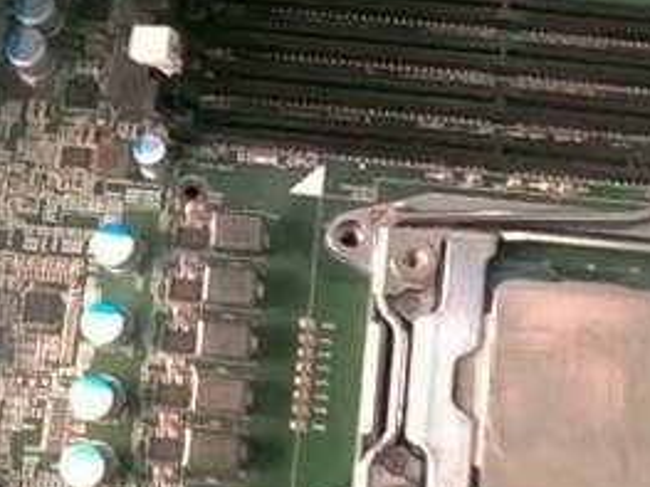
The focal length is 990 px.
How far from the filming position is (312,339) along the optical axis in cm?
19.0

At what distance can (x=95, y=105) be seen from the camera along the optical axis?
7.82 inches

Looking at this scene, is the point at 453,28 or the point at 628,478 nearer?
the point at 628,478

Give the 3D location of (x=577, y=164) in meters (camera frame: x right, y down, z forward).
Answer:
(0.050, -0.016, 0.196)

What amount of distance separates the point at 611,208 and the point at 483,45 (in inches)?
1.64

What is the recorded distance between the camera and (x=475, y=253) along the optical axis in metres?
0.186

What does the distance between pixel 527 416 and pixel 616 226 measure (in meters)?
0.043

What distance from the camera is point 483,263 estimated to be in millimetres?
186

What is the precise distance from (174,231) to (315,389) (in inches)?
1.63

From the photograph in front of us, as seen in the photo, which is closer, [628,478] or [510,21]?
[628,478]

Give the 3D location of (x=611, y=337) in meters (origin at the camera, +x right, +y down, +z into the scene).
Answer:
(0.053, 0.018, 0.182)

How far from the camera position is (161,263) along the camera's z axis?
0.193 meters

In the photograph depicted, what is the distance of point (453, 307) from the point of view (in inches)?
7.26

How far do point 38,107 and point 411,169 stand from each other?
7.6cm

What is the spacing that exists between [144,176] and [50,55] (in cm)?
3.1

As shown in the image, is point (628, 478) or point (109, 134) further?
point (109, 134)

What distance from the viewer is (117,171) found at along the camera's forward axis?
0.638 feet

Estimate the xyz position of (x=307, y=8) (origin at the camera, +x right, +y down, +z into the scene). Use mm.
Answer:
(-4, -48, 202)

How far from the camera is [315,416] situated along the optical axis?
18.7 cm

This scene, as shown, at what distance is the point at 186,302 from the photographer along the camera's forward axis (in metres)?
0.191

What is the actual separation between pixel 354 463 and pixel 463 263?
43 mm
